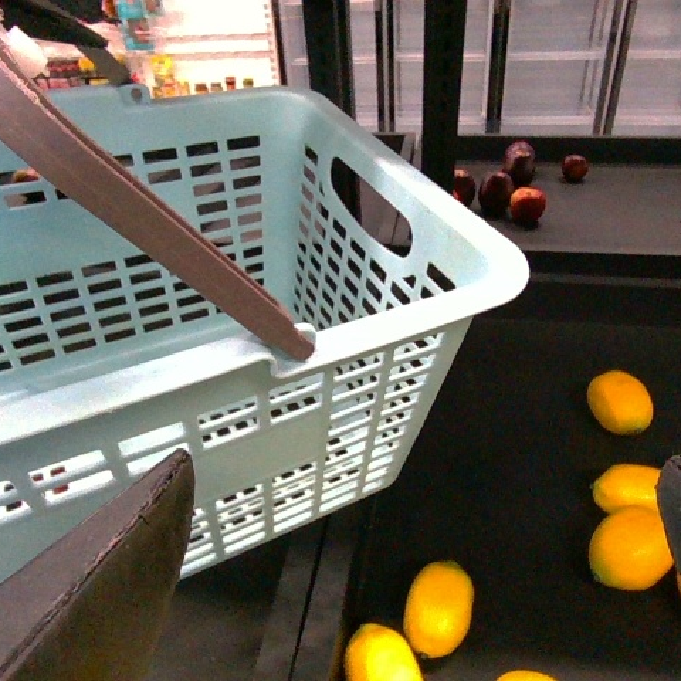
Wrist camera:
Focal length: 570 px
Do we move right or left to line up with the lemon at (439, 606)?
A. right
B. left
A.
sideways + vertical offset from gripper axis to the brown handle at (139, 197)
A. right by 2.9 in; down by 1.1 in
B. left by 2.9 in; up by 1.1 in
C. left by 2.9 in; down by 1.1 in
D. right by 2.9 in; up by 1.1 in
B.
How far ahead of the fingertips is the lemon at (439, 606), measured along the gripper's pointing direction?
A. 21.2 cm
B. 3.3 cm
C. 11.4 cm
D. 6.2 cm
A.
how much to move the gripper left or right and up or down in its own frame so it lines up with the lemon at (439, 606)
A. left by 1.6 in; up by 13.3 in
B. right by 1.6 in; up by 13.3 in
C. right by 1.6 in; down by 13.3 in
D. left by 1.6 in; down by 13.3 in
C.
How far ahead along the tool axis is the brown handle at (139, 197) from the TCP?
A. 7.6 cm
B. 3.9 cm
A.
